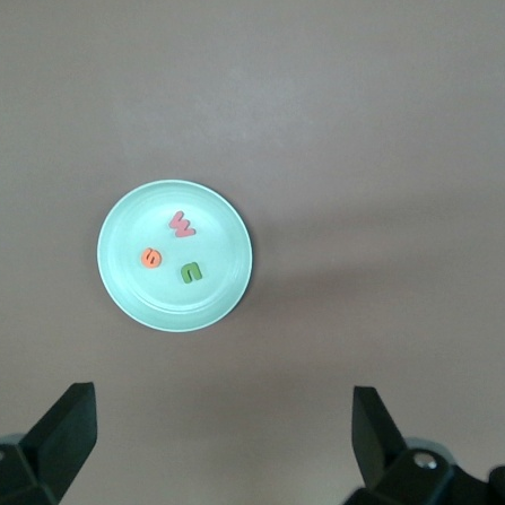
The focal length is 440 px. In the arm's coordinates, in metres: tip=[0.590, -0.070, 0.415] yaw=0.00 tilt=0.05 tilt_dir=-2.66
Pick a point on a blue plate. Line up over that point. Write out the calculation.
Blue plate: pixel (175, 245)
Spot straight below the gripper: (259, 237)
Gap right in the picture ≈ -0.110 m
Gap up in the picture ≈ -0.009 m
Picture right, in the arm's axes = (cos(yaw), sin(yaw)) = (cos(0.00), sin(0.00)) = (1.000, 0.000)
Picture up, in the arm's axes = (-sin(yaw), cos(yaw)) = (0.000, 1.000)
Move = gap right × picture right + gap up × picture up = -0.110 × (1.000, 0.000) + (-0.009) × (0.000, 1.000) = (-0.110, -0.009) m
Target = tip + move = (0.590, -0.070) + (-0.110, -0.009) = (0.480, -0.079) m
Distance to move = √((-0.110)² + (-0.009)²) = 0.110 m
Already lined up (within 0.02 m)? 0.110 ≥ 0.02, so no
